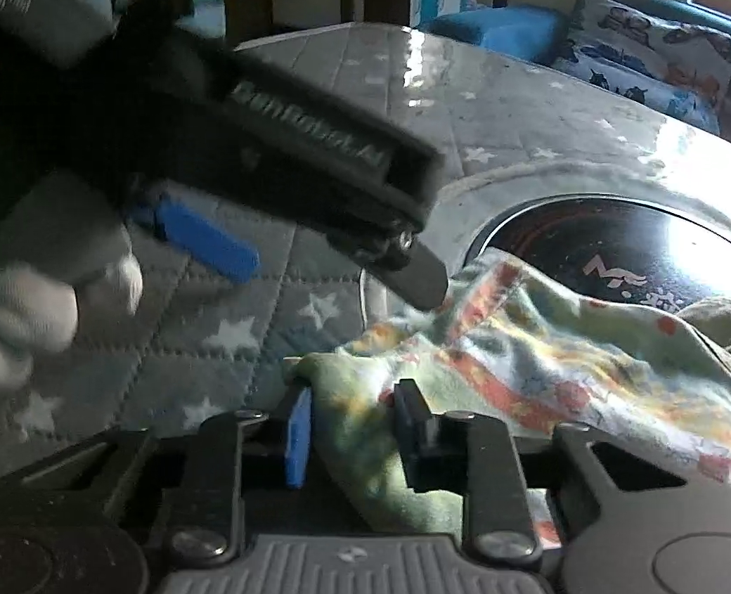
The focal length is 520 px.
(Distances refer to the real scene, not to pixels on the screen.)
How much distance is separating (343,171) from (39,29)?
0.256 feet

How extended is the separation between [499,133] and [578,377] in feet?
0.910

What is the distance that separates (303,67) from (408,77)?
0.378 feet

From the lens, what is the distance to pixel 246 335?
0.757 feet

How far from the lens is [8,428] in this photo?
179 mm

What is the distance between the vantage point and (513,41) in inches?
55.62

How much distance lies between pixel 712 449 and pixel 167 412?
0.212 metres

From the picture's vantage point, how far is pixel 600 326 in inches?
8.64

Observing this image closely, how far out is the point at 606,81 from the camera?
1414mm

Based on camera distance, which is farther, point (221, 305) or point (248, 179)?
point (221, 305)

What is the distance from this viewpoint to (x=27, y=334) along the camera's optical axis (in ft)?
0.374

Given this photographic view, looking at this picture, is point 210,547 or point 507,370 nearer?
point 210,547

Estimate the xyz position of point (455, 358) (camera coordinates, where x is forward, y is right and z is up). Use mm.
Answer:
(203, 35, -24)

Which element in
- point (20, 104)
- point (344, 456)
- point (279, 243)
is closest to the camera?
point (20, 104)

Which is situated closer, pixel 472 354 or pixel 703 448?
pixel 703 448

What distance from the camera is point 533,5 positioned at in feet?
5.495

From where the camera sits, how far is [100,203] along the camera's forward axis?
127 millimetres

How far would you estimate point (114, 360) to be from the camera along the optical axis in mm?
215

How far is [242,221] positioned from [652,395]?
235 millimetres

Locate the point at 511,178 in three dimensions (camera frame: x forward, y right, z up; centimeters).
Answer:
(35.3, 10.4, 8.3)

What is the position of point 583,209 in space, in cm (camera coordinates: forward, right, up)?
(32.8, 14.8, 5.7)

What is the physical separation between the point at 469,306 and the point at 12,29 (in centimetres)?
19.9

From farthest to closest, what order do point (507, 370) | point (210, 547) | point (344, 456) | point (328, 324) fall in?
1. point (328, 324)
2. point (507, 370)
3. point (344, 456)
4. point (210, 547)
